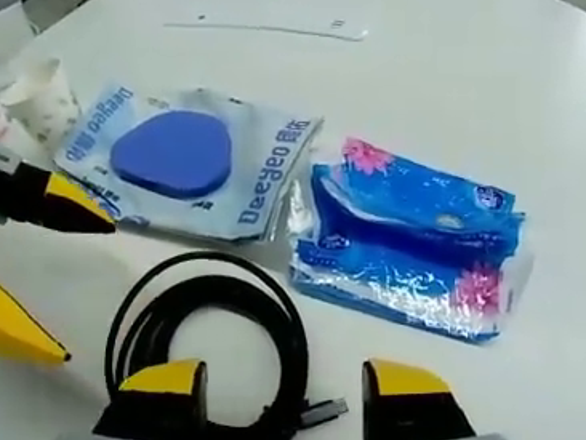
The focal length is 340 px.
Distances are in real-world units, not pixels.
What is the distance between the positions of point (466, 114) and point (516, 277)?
16.3 cm

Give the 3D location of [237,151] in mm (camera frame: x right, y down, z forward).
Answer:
(-38, -48, 229)

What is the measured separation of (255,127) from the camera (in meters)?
0.236

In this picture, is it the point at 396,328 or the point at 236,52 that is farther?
the point at 236,52

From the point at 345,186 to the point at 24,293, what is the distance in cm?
24.3

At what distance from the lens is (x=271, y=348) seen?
0.559ft

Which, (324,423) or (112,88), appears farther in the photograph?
(112,88)

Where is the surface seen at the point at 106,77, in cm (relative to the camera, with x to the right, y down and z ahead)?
(-23.1, -17.7, 34.7)

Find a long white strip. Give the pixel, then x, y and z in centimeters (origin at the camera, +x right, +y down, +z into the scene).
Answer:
[268,28], at (-2.9, -23.9, 37.1)

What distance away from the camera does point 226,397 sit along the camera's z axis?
0.512 ft

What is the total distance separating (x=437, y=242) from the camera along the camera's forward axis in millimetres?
176

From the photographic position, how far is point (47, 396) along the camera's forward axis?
0.495 feet

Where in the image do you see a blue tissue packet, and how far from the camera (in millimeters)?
(412,239), 182 millimeters

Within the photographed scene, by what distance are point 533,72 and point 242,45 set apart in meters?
0.356

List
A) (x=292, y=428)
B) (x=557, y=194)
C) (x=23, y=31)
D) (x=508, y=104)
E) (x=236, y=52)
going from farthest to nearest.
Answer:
(x=23, y=31), (x=236, y=52), (x=508, y=104), (x=557, y=194), (x=292, y=428)

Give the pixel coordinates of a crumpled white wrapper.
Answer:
(20, 95)

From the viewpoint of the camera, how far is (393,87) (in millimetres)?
286

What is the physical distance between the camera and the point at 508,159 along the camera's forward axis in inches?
9.12

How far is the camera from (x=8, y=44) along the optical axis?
49.68 inches

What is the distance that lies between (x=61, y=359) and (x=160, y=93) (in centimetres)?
25.3
